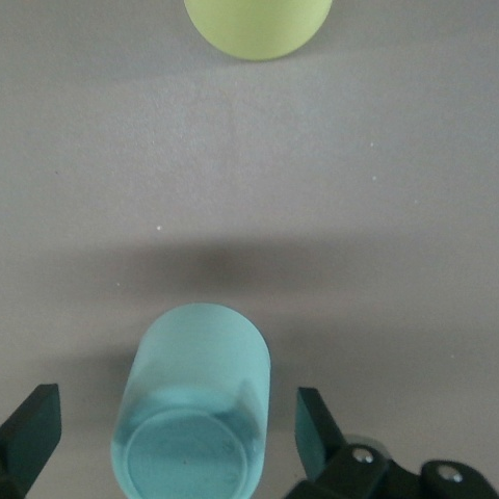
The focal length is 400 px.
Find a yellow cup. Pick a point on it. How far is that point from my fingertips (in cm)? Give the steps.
Where the fingertips would meet: at (181, 397), depth ≈ 16.4 cm
Yellow cup: at (255, 30), depth ≈ 17.8 cm
Ahead = object depth - fingertip depth = 17.8 - 16.4 = 1.4 cm
Right of the fingertips ≈ 3.2 cm
Down from the fingertips ≈ -15.8 cm
Straight-line distance = sqrt(ahead^2 + right^2 + down^2) = sqrt(1.4^2 + 3.2^2 + (-15.8)^2) = 16.2 cm
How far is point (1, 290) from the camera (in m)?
0.221
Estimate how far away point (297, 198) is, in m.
0.208
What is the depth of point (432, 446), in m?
0.222
